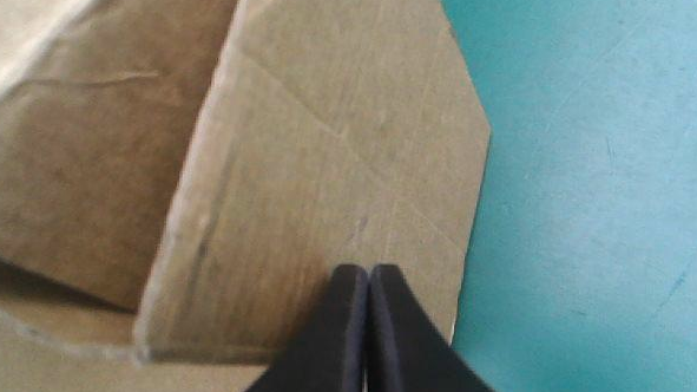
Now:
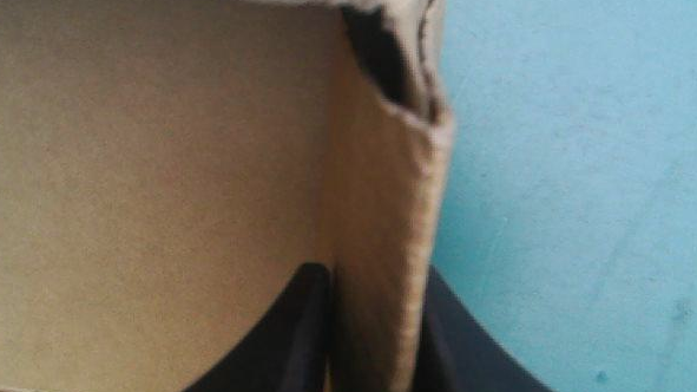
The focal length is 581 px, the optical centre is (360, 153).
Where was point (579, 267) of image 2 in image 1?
out of view
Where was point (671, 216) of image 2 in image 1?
out of view
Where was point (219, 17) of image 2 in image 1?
out of view
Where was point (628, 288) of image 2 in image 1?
out of view
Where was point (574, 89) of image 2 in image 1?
out of view
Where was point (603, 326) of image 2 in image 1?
out of view
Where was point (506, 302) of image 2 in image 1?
[691, 193]
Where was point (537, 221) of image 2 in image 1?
out of view
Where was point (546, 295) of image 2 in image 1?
out of view
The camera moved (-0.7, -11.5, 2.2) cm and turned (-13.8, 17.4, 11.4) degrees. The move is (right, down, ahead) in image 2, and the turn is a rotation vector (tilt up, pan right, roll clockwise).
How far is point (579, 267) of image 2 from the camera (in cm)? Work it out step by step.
In image 1: out of view, so can't triangulate
Estimated depth ≈ 21.8 cm
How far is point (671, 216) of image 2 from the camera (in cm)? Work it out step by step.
In image 1: out of view, so can't triangulate
Estimated depth ≈ 21.5 cm
